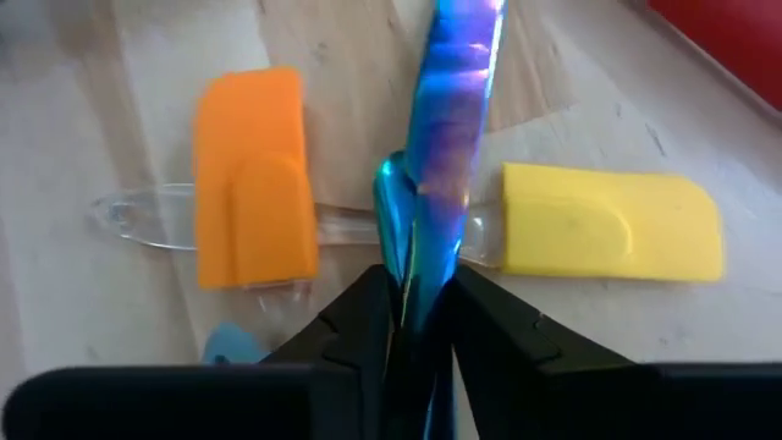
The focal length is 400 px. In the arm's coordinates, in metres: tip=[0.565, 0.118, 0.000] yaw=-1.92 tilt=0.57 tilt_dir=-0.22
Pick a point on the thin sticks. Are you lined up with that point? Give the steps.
Thin sticks: at (422, 262)
Spot straight below the gripper: (429, 288)
Offset right in the picture ≈ -0.002 m
Offset up in the picture ≈ 0.006 m
Picture right, in the arm's axes = (cos(yaw), sin(yaw)) = (cos(-1.92), sin(-1.92)) = (-0.342, -0.940)
Picture up, in the arm's axes = (-sin(yaw), cos(yaw)) = (0.940, -0.342)
Move = offset right * picture right + offset up * picture up = -0.002 * (-0.342, -0.940) + 0.006 * (0.940, -0.342) = (0.006, 0.000) m
Target = tip + move = (0.565, 0.118) + (0.006, 0.000) = (0.571, 0.118) m
Length of the move = sqrt(0.006^2 + 0.000^2) = 0.006 m
Lined up (within 0.02 m)? 0.006 < 0.02, so yes
